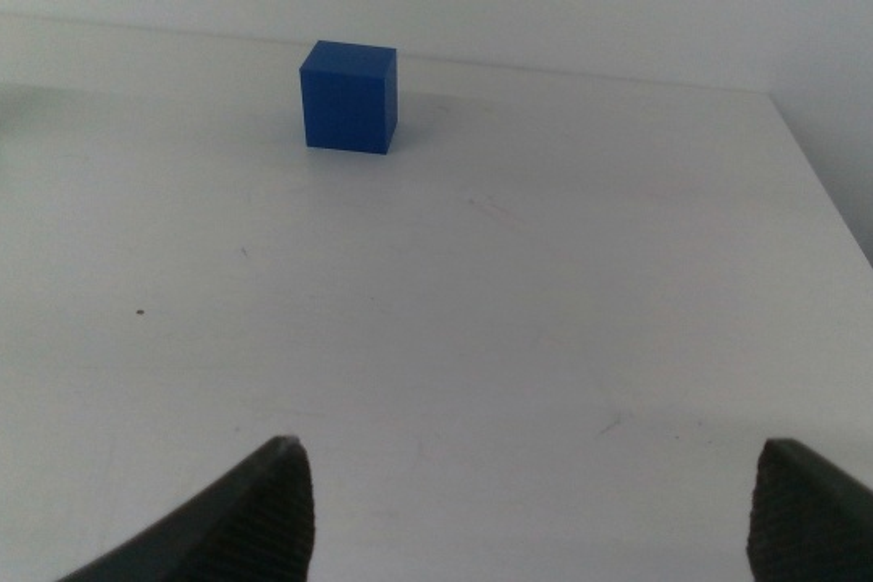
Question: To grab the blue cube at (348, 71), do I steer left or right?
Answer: left

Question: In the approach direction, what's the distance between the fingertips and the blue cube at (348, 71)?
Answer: about 36 centimeters

